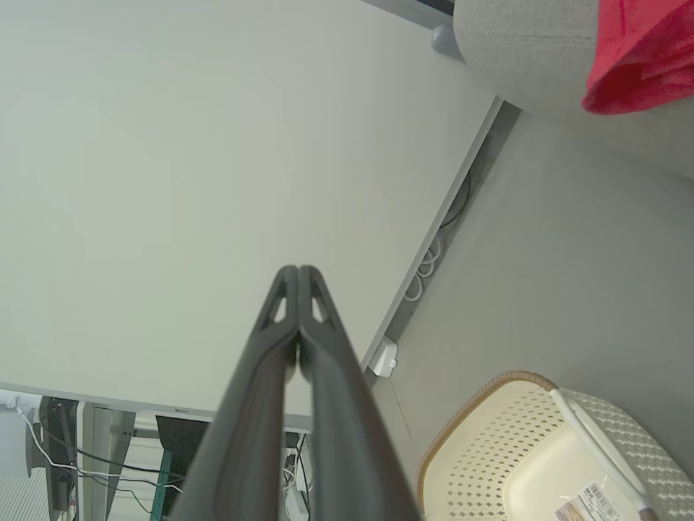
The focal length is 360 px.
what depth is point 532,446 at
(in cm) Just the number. 51.8
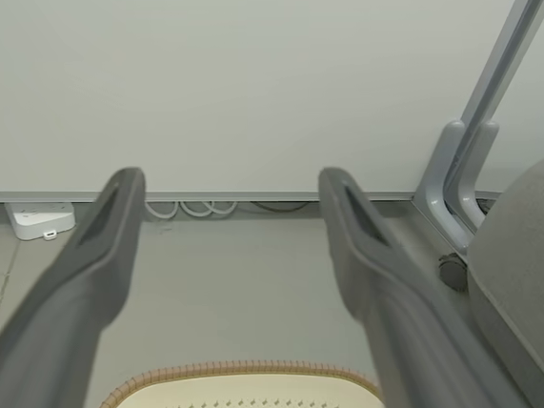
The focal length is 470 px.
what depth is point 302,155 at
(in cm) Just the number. 79.2
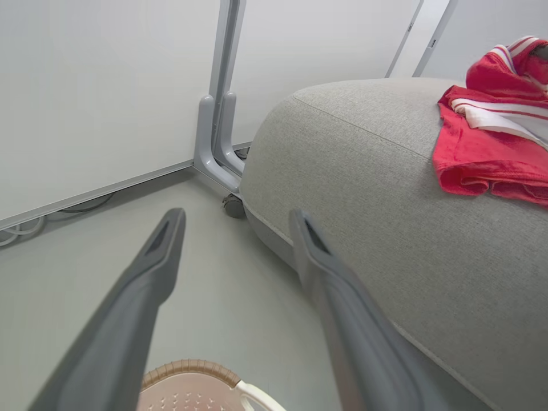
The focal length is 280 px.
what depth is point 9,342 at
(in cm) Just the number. 34.9
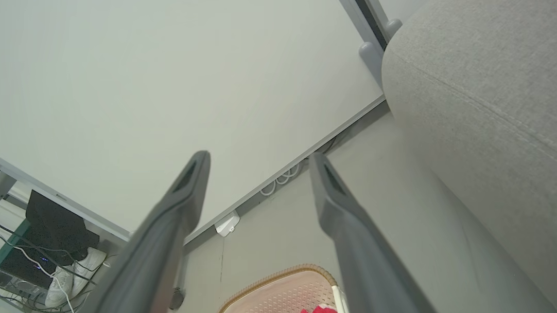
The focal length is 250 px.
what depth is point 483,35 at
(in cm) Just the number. 24.7
